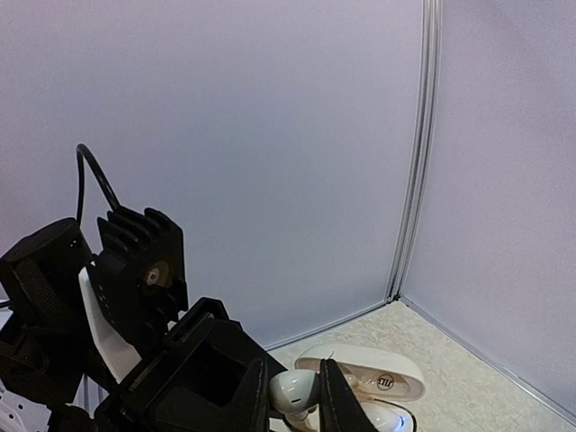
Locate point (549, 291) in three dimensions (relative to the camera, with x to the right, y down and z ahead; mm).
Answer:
(493, 145, 423)

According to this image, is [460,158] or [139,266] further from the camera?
[460,158]

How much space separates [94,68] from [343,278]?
2.079 feet

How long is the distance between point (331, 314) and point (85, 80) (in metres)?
0.687

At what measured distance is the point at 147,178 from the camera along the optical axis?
41.3 cm

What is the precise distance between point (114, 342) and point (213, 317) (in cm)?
6.3

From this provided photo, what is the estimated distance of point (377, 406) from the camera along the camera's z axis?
9.4 centimetres

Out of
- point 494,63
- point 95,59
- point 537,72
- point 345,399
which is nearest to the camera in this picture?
point 345,399

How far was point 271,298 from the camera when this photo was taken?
603mm

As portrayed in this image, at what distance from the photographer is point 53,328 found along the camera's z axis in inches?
5.70

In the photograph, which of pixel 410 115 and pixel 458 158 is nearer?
pixel 458 158

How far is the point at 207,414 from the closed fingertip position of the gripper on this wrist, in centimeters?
4.9

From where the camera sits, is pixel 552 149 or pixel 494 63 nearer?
pixel 552 149

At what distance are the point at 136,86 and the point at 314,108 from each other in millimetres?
293

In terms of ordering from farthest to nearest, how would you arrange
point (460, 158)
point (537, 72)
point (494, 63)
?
point (460, 158), point (494, 63), point (537, 72)

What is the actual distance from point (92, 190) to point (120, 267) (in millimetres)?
373

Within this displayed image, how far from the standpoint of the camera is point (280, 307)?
624 mm

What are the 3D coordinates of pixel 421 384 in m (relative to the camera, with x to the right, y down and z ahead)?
(0.048, 0.062, 0.093)

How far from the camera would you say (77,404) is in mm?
384

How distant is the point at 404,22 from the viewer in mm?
536

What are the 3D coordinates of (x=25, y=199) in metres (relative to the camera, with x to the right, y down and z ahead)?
(-0.378, -0.022, 0.327)

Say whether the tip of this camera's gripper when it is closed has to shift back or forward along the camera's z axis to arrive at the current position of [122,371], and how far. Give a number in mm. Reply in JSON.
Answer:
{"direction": "forward", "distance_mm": 30}

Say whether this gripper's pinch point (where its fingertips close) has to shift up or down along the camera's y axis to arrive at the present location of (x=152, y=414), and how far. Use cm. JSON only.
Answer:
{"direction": "down", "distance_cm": 3.3}

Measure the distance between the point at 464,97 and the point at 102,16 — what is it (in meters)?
0.670

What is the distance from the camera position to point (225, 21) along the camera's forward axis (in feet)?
1.263

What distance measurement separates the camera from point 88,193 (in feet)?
1.230

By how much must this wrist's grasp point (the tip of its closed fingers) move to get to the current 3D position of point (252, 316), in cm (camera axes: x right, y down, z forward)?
(-7.5, 15.3, 50.1)
